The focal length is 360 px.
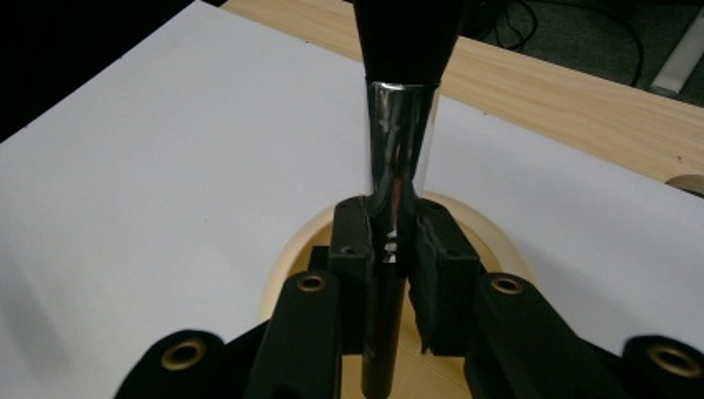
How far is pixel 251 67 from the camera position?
0.359 m

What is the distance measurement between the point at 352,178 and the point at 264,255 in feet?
0.268

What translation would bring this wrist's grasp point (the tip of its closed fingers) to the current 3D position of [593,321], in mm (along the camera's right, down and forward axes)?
(120, 56, 77)

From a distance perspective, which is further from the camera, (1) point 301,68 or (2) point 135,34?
(2) point 135,34

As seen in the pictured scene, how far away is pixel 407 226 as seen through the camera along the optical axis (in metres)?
0.091

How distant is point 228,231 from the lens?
0.864 ft

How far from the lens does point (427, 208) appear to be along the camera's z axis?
9.7 centimetres

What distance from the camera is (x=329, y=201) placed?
0.256m

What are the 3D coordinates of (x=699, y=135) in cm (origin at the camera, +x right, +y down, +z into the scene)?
(25.1, -4.7, 25.8)

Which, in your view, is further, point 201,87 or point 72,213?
point 201,87

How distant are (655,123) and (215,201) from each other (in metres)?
0.341

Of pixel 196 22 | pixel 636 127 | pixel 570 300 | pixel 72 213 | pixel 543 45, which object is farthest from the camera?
pixel 543 45

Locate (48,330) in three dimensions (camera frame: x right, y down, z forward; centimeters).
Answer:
(-21.5, 9.2, 25.5)

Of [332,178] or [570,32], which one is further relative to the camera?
[570,32]

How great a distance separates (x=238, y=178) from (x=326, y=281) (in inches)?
9.25

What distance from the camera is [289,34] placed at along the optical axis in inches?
16.28

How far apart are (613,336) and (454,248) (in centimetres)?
16.7

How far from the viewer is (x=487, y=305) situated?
0.066 m

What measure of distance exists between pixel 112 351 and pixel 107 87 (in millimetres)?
301

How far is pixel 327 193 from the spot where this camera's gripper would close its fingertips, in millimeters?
150

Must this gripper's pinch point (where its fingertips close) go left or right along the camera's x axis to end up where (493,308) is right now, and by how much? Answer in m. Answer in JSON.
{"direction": "right", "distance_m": 0.016}

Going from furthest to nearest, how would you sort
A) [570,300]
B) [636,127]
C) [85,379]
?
[636,127]
[85,379]
[570,300]

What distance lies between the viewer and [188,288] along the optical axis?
247mm

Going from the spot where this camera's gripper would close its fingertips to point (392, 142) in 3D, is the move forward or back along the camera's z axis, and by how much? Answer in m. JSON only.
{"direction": "back", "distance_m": 0.031}

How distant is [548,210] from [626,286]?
0.058m

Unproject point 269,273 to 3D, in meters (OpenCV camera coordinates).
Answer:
(-0.053, 0.048, 0.237)

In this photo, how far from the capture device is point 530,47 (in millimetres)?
1256
